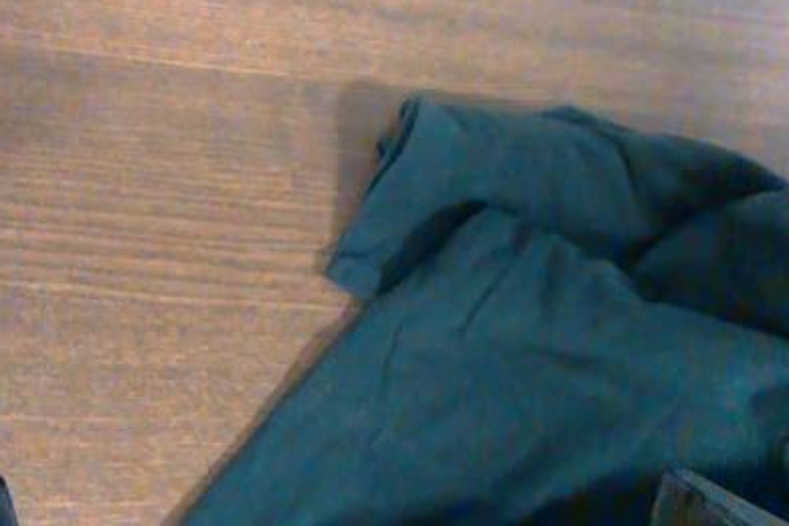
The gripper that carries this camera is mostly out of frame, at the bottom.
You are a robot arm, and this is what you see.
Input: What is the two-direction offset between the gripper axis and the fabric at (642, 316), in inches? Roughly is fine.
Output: right: 5, down: 3
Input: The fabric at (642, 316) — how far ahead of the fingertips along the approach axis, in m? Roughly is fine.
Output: 0.18
